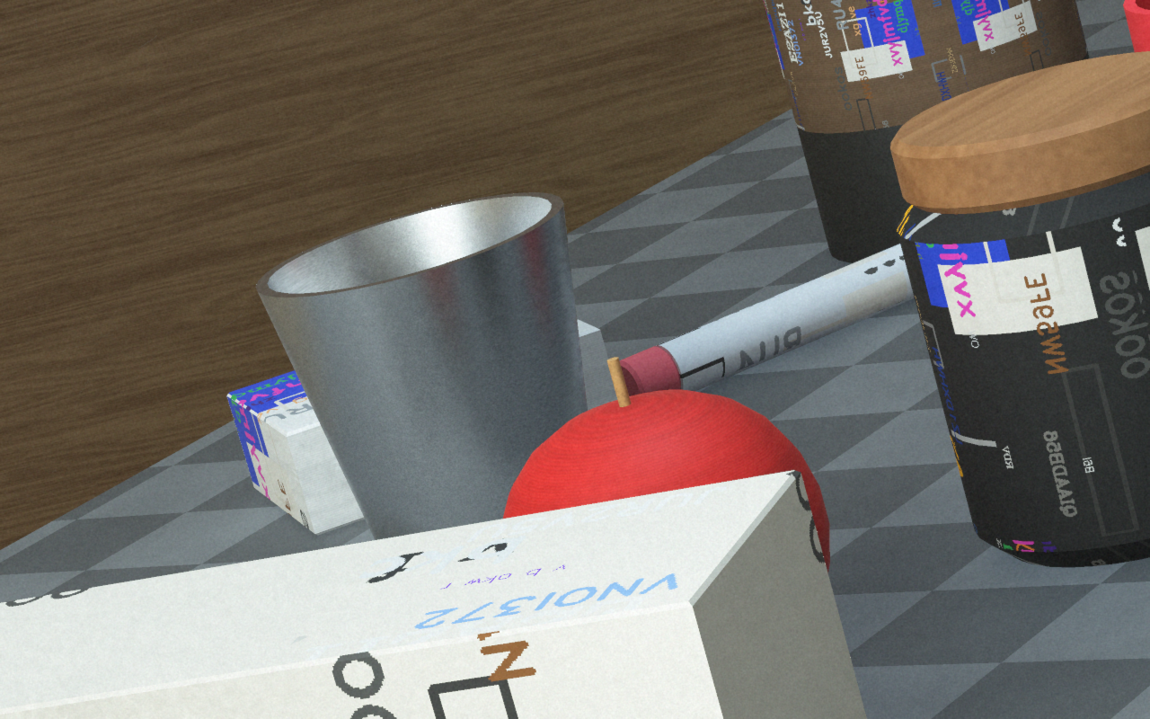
> From where this photo was taken, how far away is the cup near [436, 353]?
39.9 inches
> From where this photo was taken, how far away is the marker near [772, 326]?
45.3 inches
> From where this photo was taken, how far away is the spot at [448, 627]?
29.4 inches
